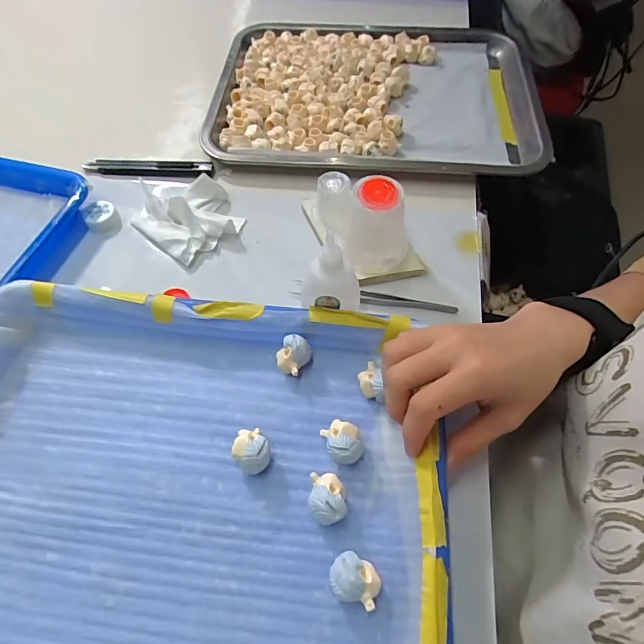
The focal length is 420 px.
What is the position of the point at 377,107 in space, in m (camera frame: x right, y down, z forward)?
(0.059, -0.227, 0.447)

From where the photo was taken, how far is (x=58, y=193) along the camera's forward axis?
1.307 feet

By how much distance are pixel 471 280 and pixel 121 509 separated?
312 millimetres

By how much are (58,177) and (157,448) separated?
27.9 centimetres

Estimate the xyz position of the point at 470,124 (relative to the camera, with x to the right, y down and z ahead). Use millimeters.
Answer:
(162, -216, 462)

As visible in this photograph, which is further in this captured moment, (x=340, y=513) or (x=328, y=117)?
(x=328, y=117)

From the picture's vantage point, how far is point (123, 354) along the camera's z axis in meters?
0.326

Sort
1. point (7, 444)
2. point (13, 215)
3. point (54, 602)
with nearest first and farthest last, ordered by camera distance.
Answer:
point (54, 602), point (7, 444), point (13, 215)

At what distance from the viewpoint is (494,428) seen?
0.256 m

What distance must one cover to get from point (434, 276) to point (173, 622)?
0.302 metres

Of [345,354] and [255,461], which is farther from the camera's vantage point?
[345,354]

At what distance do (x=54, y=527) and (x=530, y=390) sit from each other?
305 millimetres

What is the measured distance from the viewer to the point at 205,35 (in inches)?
26.75

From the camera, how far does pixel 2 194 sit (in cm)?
40.5

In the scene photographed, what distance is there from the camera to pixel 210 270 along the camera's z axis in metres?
0.371

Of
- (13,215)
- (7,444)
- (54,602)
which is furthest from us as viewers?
(13,215)

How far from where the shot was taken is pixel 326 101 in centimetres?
45.5

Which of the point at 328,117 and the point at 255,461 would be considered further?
the point at 328,117

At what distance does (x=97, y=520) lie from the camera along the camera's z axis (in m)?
0.264

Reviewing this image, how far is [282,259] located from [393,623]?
27.4 cm

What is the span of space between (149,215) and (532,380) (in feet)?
1.136

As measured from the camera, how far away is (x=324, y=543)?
0.258 meters

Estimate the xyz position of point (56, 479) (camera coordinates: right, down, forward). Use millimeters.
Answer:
(-174, 103, 277)
